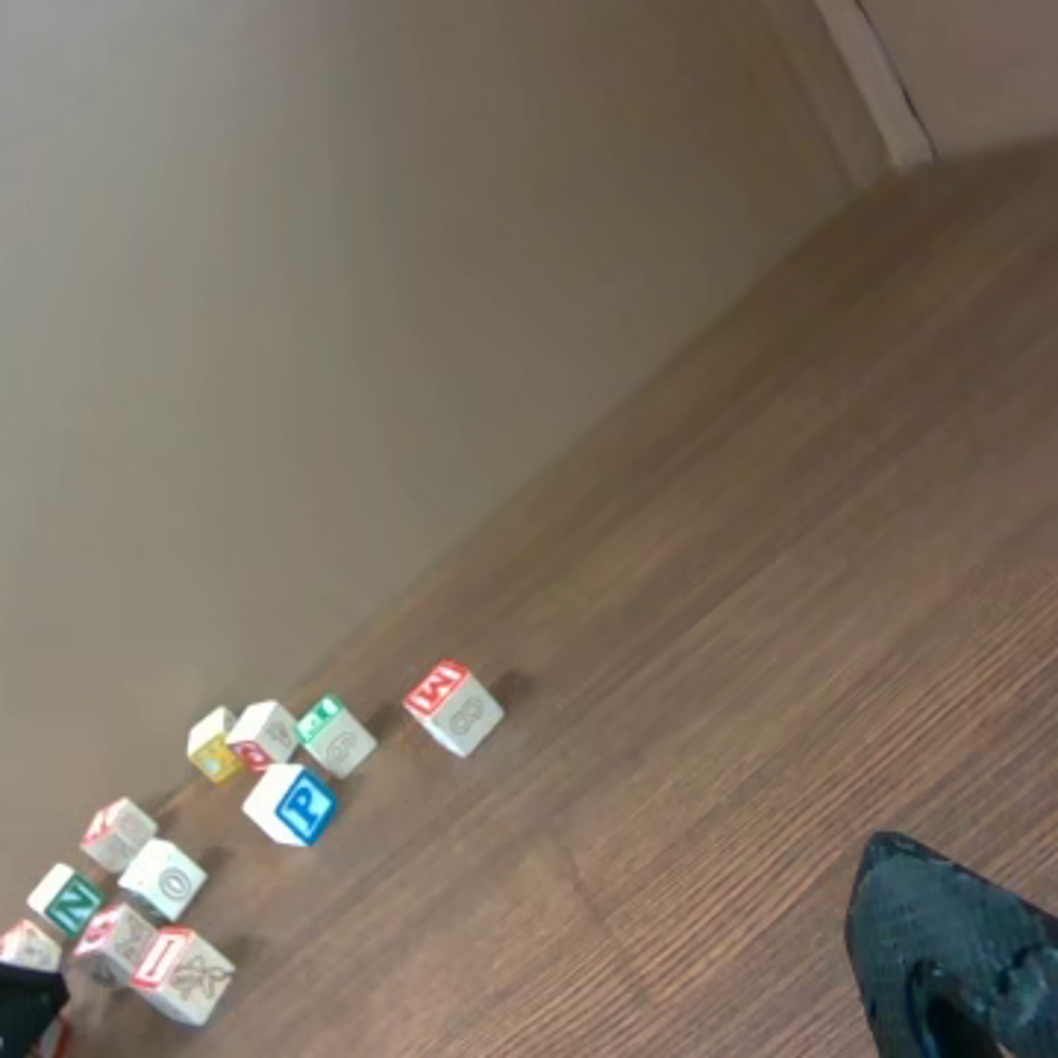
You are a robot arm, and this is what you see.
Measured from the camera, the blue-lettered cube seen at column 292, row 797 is 49.0 centimeters away.
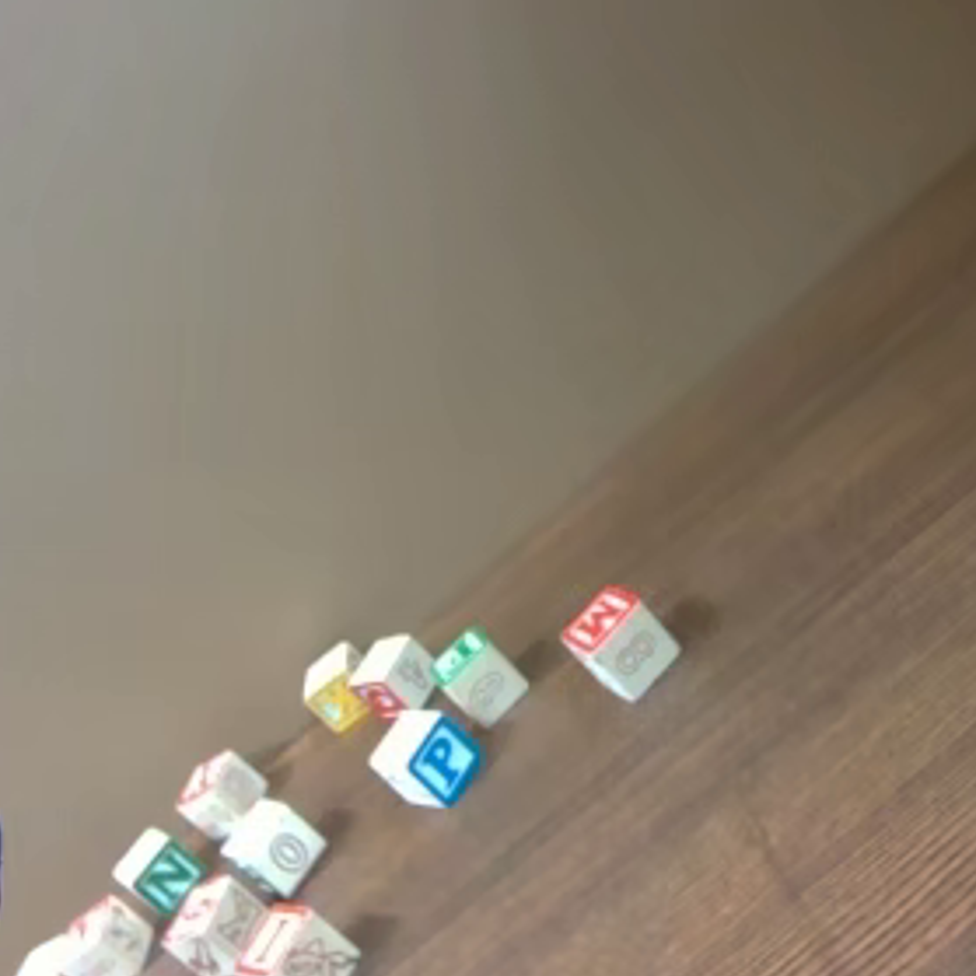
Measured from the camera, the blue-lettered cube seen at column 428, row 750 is 48.9 centimeters away.
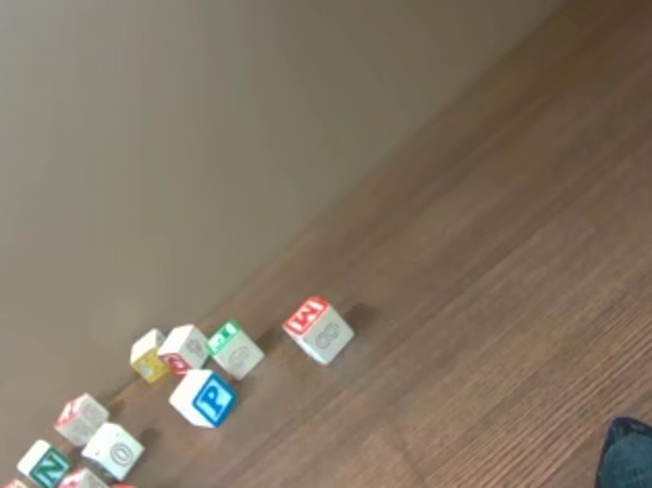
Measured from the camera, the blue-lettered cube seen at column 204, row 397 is 48.9 centimeters away.
